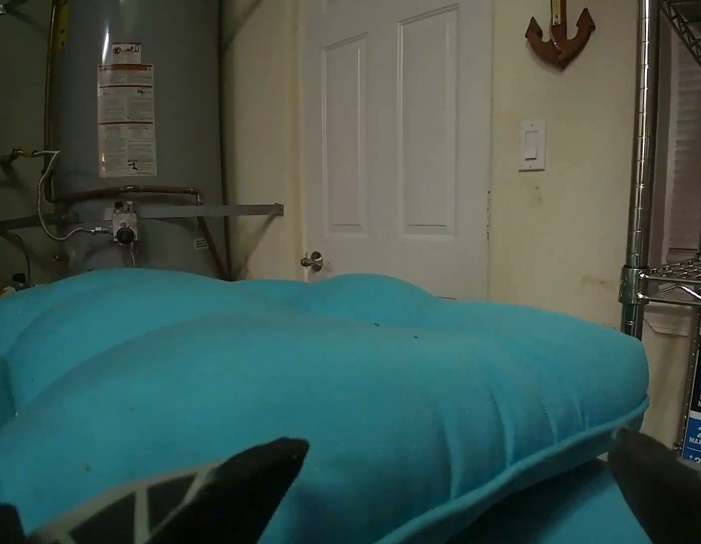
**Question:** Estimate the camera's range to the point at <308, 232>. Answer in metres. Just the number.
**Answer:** 1.788

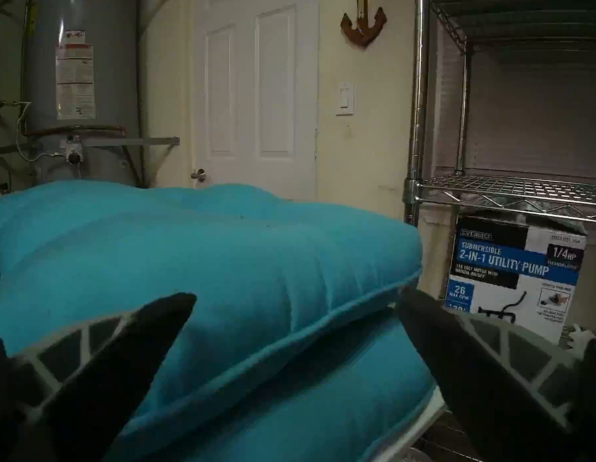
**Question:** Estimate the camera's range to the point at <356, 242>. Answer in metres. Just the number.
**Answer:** 0.256

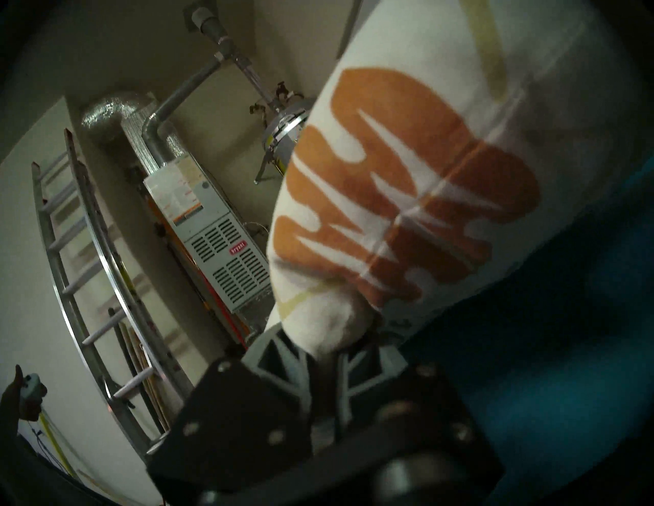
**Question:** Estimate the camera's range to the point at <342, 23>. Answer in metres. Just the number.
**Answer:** 1.292

